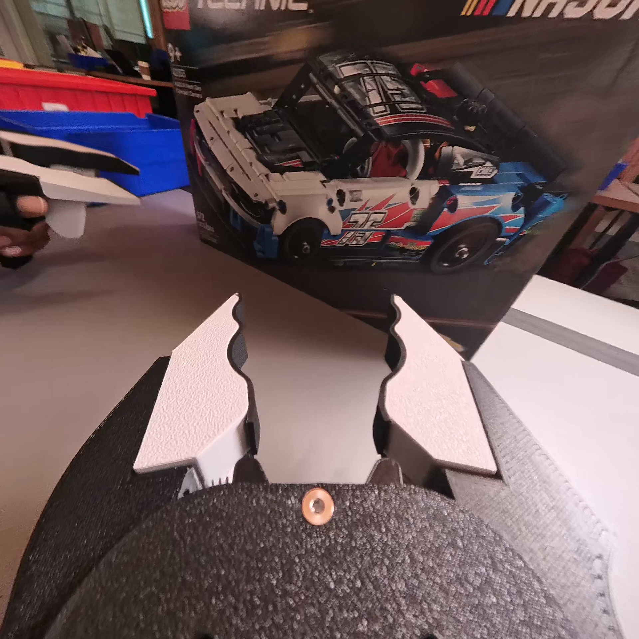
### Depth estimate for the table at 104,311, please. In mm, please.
261 millimetres

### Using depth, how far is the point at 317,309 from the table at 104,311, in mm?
212 millimetres

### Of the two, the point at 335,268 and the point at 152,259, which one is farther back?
the point at 152,259

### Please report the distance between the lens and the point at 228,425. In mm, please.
68 millimetres

